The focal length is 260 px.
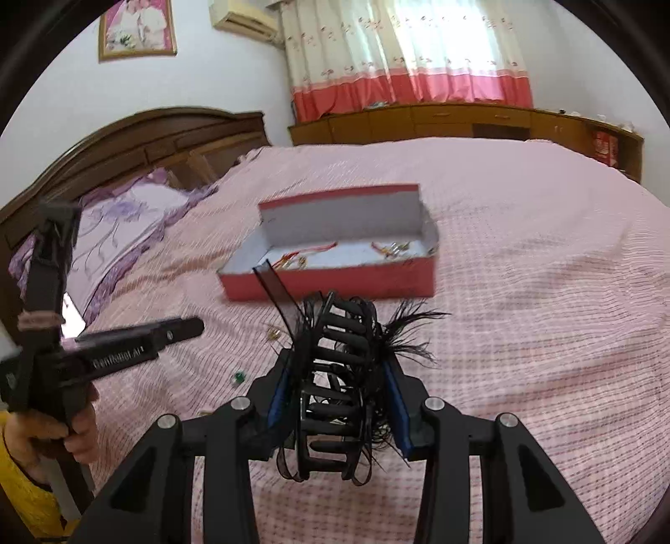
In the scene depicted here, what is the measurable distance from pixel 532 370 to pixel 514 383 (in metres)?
0.023

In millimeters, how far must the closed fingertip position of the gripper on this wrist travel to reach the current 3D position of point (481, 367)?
127

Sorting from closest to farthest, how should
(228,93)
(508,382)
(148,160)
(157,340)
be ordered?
(157,340) → (508,382) → (148,160) → (228,93)

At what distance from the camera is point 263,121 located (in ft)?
5.262

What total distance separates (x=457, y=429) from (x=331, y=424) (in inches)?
1.95

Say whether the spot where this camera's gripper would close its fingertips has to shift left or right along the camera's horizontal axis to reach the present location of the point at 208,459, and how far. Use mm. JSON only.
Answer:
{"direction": "left", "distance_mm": 34}

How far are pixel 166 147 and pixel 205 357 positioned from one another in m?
1.228

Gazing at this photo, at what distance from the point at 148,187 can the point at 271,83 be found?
178.7cm

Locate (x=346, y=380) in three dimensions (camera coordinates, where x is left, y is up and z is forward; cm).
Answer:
(-0.5, -3.9, 10.6)

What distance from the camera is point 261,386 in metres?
0.085

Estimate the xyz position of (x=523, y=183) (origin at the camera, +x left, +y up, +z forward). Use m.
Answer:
(-0.450, 0.258, 0.456)

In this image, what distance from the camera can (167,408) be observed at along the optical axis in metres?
0.191

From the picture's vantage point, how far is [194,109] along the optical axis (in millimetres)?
994

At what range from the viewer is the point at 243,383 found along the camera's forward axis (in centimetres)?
21.4

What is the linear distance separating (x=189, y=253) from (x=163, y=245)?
16.8 cm

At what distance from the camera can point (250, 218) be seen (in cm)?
62.5

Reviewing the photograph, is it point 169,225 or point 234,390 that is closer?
point 234,390

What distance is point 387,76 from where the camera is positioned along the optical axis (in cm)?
170.5

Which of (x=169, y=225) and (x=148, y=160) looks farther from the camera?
(x=148, y=160)

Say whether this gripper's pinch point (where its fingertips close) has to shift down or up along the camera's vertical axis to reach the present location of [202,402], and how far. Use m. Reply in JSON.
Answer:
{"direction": "down", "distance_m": 0.068}

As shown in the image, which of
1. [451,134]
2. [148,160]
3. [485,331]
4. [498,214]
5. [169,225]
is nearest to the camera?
[485,331]

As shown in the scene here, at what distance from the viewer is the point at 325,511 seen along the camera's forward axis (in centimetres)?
11.1

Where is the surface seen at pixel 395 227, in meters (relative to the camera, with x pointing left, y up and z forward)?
(-0.094, 0.099, 0.391)

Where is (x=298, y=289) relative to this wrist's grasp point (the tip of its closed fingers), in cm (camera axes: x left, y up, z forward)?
(4.4, 3.7, 16.5)

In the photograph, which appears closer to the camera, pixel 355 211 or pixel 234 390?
pixel 234 390

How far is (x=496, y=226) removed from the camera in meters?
0.335

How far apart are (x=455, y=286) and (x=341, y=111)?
238.5 cm
